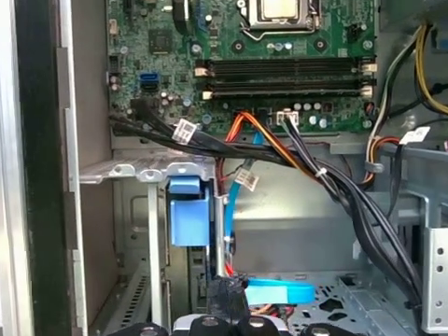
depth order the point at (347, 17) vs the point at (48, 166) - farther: The point at (347, 17).
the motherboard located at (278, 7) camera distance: 33 cm.
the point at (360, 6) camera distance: 33 cm.
